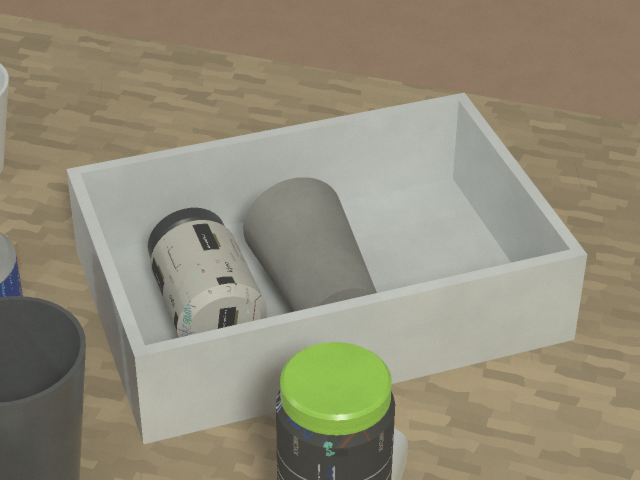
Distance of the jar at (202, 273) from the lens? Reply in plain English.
I'd estimate 97.6 centimeters.

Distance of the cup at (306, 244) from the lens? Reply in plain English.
I'd estimate 99.4 centimeters.

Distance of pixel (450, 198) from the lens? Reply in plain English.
I'd estimate 113.9 centimeters.

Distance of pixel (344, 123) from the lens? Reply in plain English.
I'd estimate 109.1 centimeters.

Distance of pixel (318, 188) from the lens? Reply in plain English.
I'd estimate 103.6 centimeters.

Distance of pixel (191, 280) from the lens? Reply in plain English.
I'd estimate 97.6 centimeters.

